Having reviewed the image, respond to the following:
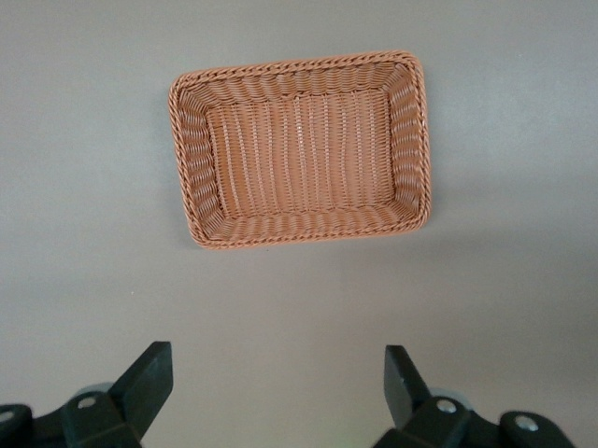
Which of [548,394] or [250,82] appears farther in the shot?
[548,394]

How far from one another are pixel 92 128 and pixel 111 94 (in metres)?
0.061

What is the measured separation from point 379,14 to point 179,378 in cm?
67.0

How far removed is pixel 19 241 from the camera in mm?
589

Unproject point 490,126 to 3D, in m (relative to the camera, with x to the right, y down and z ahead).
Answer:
(0.288, -0.156, 0.550)

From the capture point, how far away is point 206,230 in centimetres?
53.1

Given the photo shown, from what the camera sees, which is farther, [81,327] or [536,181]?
[81,327]

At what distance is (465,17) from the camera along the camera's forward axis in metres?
0.524

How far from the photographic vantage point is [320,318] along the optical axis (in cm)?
60.6

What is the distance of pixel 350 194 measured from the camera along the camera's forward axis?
0.566 metres

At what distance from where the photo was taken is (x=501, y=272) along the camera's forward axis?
0.588 meters

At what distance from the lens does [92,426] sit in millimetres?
96

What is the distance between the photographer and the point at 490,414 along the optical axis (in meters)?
0.631

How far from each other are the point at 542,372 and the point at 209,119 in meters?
0.693

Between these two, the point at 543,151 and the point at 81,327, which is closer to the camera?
the point at 543,151

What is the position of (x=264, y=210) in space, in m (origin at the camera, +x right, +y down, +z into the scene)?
(-0.058, -0.028, 0.571)

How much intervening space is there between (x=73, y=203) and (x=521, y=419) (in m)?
0.649
